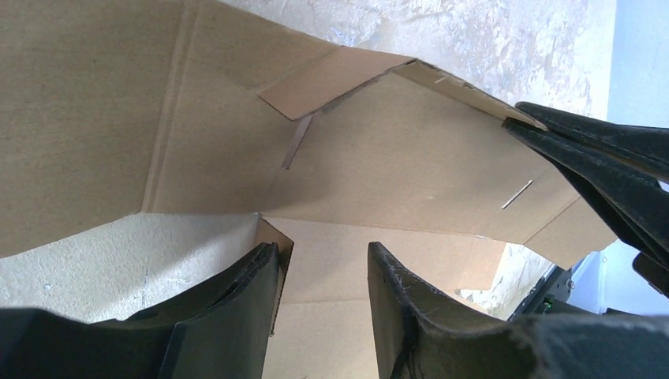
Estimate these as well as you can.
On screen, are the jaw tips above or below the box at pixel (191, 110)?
below
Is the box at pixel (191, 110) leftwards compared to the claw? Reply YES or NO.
YES
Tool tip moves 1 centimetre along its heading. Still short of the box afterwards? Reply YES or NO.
YES
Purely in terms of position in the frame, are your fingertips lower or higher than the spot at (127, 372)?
higher
